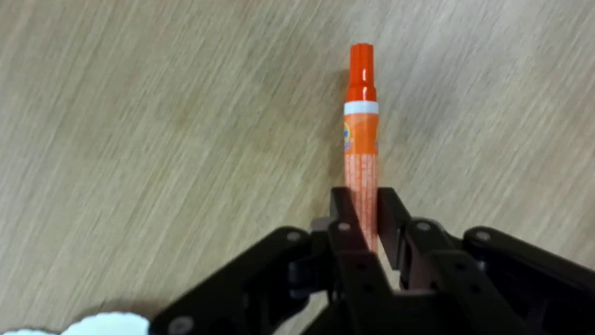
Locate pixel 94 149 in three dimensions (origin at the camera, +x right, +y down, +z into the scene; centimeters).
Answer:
(-11.4, -1.0, 20.0)

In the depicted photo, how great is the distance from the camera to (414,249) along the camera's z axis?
11.6 cm

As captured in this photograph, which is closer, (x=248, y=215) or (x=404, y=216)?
(x=404, y=216)

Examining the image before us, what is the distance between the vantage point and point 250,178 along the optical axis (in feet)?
0.644

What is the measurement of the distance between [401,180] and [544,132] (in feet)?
0.256

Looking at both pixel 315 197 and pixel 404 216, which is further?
pixel 315 197

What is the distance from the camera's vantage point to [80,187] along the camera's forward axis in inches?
7.91

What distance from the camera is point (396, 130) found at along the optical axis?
0.191m

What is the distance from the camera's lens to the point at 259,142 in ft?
0.640

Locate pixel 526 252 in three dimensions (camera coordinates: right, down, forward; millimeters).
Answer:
(71, 26, 110)

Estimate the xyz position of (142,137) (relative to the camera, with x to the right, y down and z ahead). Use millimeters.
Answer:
(-86, -16, 198)

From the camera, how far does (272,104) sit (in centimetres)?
19.4

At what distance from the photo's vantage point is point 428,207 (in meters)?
0.193

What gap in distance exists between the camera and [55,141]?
0.200 meters

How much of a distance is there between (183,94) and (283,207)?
0.083 meters

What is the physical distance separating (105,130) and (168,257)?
0.080 m

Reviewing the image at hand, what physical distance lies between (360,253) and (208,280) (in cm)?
4.4

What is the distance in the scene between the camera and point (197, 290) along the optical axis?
0.309 feet

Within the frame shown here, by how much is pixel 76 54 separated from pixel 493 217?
0.245 meters

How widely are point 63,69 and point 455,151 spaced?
219mm
